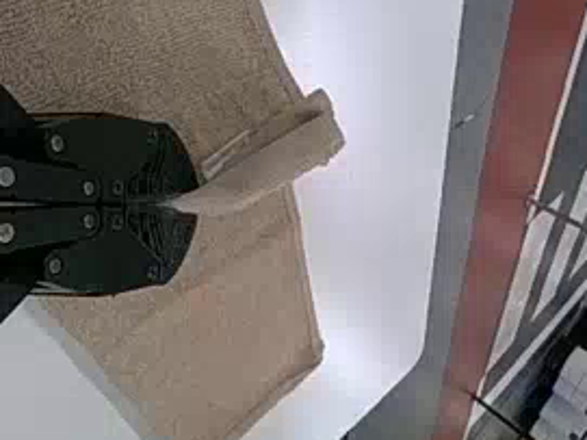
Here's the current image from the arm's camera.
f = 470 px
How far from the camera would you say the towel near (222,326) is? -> Somewhere near 14.8 in.
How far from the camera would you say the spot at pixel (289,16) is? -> Somewhere near 11.4 in.
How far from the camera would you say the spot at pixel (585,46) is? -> Somewhere near 102.0 in.
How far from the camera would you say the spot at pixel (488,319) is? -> Somewhere near 156.3 in.
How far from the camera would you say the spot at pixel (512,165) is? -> Somewhere near 105.4 in.
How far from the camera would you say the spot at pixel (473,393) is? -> Somewhere near 193.7 in.
